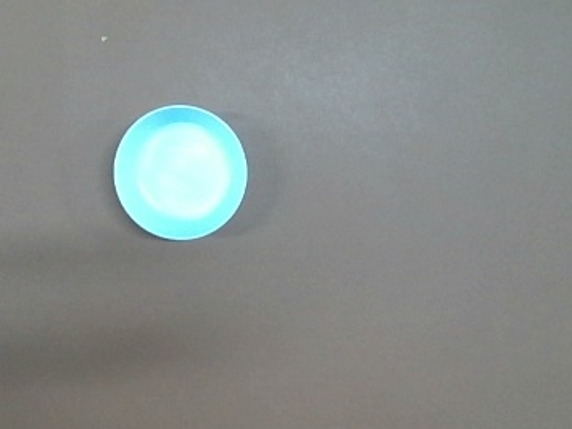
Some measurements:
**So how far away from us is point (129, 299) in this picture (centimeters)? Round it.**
about 59 cm

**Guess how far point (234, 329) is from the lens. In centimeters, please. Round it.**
about 61 cm

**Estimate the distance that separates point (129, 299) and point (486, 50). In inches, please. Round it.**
about 16 in

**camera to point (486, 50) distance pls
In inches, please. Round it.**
about 24 in

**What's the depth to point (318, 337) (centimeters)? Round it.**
about 62 cm

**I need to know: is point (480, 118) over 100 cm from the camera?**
no

